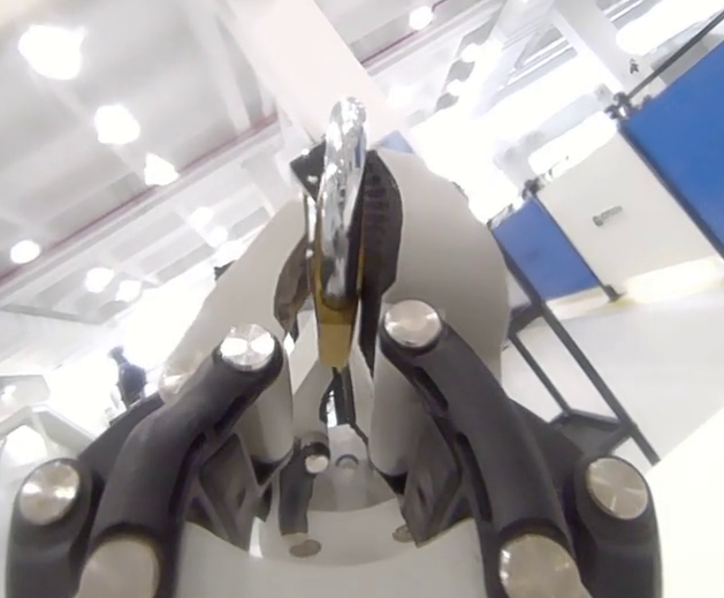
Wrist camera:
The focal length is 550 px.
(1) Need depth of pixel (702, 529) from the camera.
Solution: roughly 0.52 m
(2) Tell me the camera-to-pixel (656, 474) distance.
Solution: roughly 0.65 m
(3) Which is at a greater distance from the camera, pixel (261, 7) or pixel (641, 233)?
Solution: pixel (641, 233)
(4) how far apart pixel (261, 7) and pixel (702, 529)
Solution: roughly 2.74 m
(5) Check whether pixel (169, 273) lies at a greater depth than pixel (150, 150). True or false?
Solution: true
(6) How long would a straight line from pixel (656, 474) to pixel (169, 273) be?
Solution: roughly 5.97 m
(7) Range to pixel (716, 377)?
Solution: roughly 2.30 m
